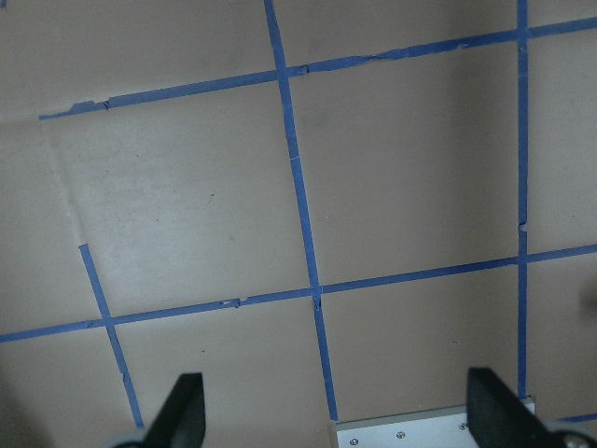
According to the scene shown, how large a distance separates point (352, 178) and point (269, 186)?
0.293 feet

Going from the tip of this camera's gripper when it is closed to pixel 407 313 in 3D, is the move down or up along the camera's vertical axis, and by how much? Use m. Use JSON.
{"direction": "down", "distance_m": 0.048}

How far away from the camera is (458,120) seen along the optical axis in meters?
0.448

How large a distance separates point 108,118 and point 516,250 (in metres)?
0.465

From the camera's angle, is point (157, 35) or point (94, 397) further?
point (94, 397)

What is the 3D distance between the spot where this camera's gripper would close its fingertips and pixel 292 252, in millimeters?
331

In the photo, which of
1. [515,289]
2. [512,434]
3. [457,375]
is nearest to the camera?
[512,434]

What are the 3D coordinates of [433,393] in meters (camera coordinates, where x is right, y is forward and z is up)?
(0.169, 0.550, -0.215)

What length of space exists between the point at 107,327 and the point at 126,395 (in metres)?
0.098

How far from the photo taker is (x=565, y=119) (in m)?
0.449

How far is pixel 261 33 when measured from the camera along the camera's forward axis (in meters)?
0.420

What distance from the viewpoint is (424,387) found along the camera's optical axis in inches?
21.56

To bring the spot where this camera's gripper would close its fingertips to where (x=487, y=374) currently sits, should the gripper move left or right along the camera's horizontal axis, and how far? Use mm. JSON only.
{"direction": "right", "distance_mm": 47}

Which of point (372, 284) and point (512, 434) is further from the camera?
point (372, 284)

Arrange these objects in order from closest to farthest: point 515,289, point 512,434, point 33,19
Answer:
point 512,434 < point 33,19 < point 515,289

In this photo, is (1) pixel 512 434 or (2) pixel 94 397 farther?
(2) pixel 94 397

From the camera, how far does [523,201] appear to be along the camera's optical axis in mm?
476

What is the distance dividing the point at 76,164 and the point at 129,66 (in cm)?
11.8

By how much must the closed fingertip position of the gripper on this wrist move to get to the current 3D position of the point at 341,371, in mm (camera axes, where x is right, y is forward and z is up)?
(40, 378, -125)

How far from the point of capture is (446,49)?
0.427m

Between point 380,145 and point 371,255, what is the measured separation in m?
0.124

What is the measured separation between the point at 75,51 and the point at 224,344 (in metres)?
0.354

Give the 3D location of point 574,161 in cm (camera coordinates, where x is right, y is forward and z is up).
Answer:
(29.3, 46.3, 6.8)

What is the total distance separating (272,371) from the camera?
537 millimetres

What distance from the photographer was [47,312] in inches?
19.98

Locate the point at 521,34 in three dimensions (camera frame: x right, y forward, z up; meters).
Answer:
(0.217, 0.423, 0.186)

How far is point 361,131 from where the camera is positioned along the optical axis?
45.0 centimetres
